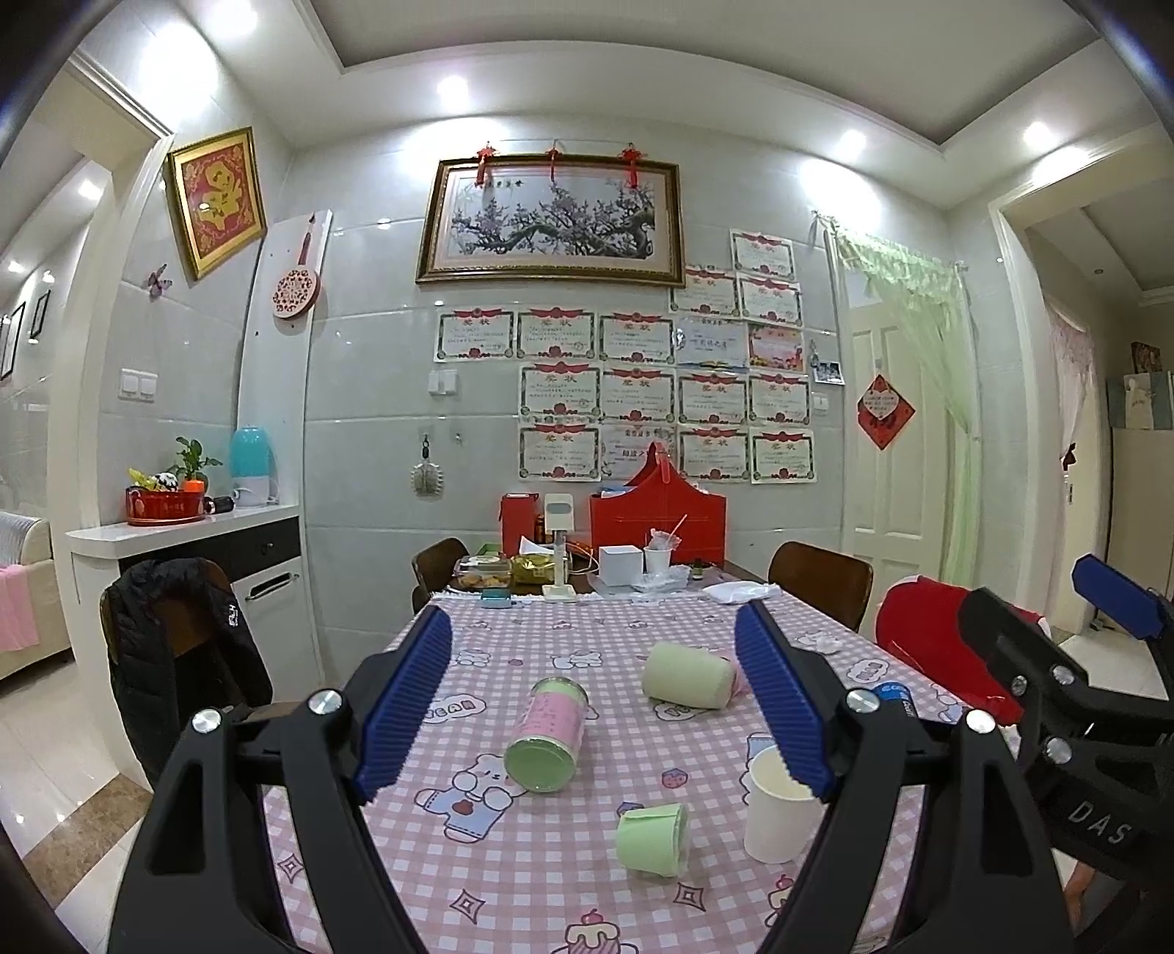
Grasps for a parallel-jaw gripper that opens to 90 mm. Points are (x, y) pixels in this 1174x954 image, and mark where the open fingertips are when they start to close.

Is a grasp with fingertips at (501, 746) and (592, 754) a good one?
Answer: Yes

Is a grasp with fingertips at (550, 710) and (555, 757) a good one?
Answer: No

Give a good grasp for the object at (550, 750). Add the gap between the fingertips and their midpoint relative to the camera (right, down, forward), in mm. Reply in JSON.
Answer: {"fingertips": [[508, 730], [597, 731]], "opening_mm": 88, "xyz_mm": [-37, 242, 408]}

